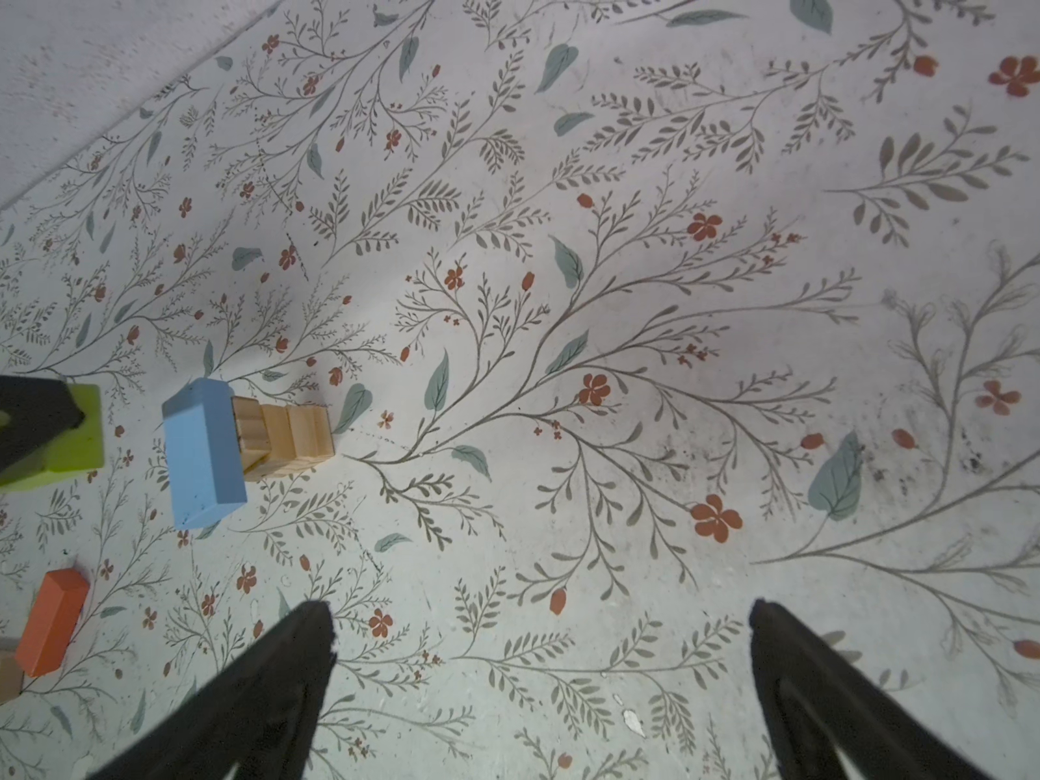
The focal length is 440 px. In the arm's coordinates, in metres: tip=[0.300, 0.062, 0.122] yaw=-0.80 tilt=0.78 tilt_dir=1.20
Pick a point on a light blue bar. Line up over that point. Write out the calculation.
Light blue bar: pixel (203, 453)
Spot straight below the gripper: (631, 557)
Error right in the picture ≈ -0.178 m
Error up in the picture ≈ 0.042 m
Picture right, in the arm's axes = (cos(yaw), sin(yaw)) = (cos(-0.80), sin(-0.80)) = (0.697, -0.717)
Picture up, in the arm's axes = (-sin(yaw), cos(yaw)) = (0.717, 0.697)
Move = error right × picture right + error up × picture up = -0.178 × (0.697, -0.717) + 0.042 × (0.717, 0.697) = (-0.094, 0.157) m
New position = tip + move = (0.300, 0.062) + (-0.094, 0.157) = (0.206, 0.219) m
Distance to move = √((-0.094)² + 0.157²) = 0.183 m
Lined up before the move (within 0.02 m)? 0.183 ≥ 0.02, so no
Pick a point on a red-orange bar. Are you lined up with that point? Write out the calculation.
Red-orange bar: pixel (51, 622)
Spot straight below the gripper: (631, 557)
Error right in the picture ≈ -0.409 m
Error up in the picture ≈ -0.058 m
Picture right, in the arm's axes = (cos(yaw), sin(yaw)) = (cos(-0.80), sin(-0.80)) = (0.697, -0.717)
Picture up, in the arm's axes = (-sin(yaw), cos(yaw)) = (0.717, 0.697)
Move = error right × picture right + error up × picture up = -0.409 × (0.697, -0.717) + (-0.058) × (0.717, 0.697) = (-0.327, 0.253) m
New position = tip + move = (0.300, 0.062) + (-0.327, 0.253) = (-0.027, 0.315) m
Distance to move = √((-0.327)² + 0.253²) = 0.413 m
Lined up (within 0.02 m)? 0.413 ≥ 0.02, so no
